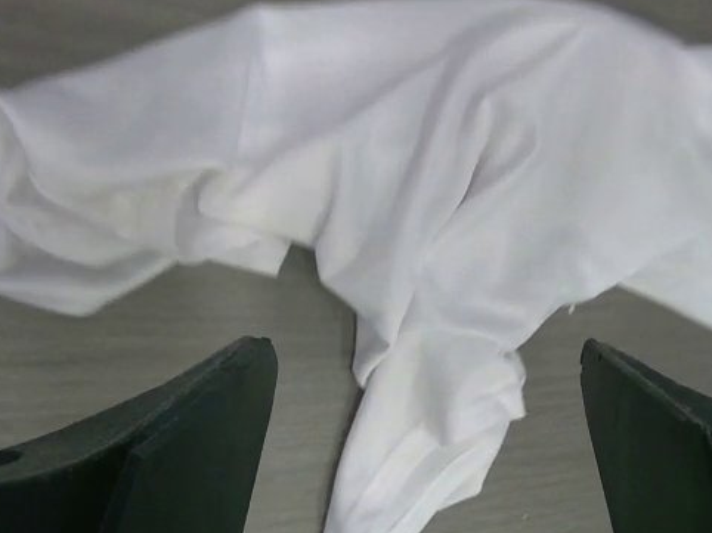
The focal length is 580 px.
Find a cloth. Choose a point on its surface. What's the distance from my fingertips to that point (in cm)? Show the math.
Where the fingertips would meet: pixel (427, 353), depth: about 14.9 cm
Cloth: pixel (486, 160), depth: about 30.8 cm
Ahead = object depth - fingertip depth = 30.8 - 14.9 = 15.9 cm
Right of the fingertips: about 2.8 cm
Down from the fingertips: about -8.3 cm
Distance = sqrt(ahead^2 + right^2 + down^2) = sqrt(15.9^2 + 2.8^2 + (-8.3)^2) = 18.2 cm
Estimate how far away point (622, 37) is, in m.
0.33
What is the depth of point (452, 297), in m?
0.32
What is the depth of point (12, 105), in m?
0.21
